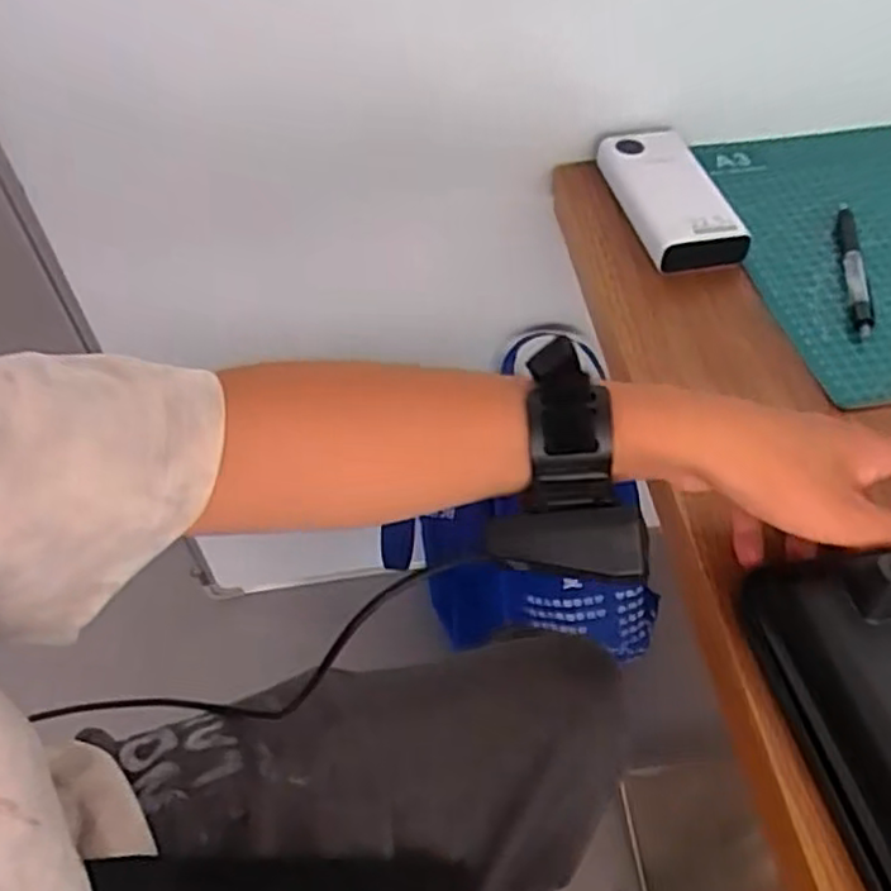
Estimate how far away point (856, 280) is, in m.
0.560
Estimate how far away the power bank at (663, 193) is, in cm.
61.4
